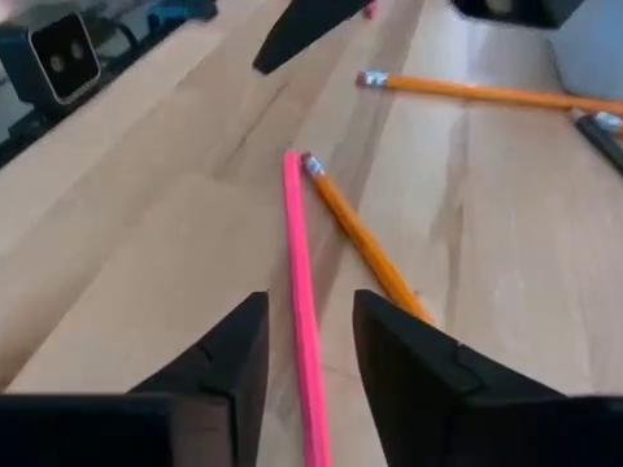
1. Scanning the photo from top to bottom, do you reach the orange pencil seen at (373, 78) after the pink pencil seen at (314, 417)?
No
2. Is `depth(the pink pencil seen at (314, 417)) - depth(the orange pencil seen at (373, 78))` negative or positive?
Negative
